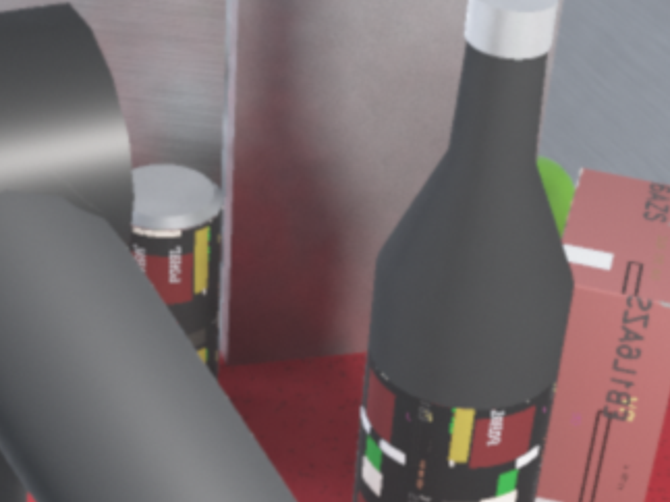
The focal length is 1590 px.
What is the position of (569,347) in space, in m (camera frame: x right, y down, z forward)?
(0.100, 0.041, 0.677)

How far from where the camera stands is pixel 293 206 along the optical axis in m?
0.80

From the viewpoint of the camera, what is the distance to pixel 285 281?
823mm

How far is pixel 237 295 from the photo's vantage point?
82.0 cm

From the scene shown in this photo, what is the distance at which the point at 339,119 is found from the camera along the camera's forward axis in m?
0.78

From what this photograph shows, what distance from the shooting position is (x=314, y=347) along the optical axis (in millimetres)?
852

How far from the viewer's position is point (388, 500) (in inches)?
24.76

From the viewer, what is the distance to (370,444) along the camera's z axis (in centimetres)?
62.8

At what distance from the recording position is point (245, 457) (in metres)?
0.32

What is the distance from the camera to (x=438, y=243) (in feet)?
1.87
